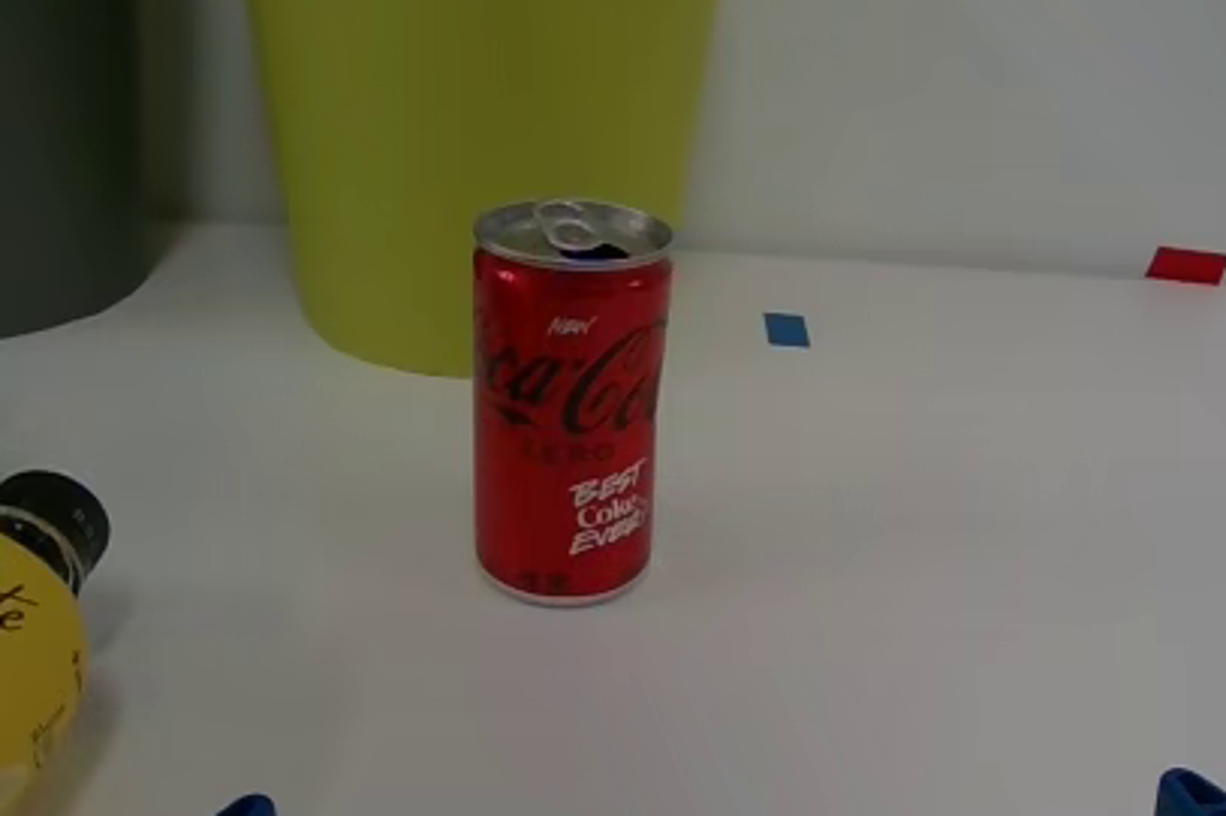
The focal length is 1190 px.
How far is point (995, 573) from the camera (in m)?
0.377
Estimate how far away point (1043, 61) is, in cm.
59.5
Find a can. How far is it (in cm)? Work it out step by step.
Position in the image: (570, 404)
Edge pixels: (572, 203), (572, 603)
Size in pixels = 603 - 203 = 400 px
Real size ≈ 11.1 cm
Distance from the camera = focal length * real size / size in pixels = 1190 * 11.1 / 400 = 33.0 cm
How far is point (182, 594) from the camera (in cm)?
32.8
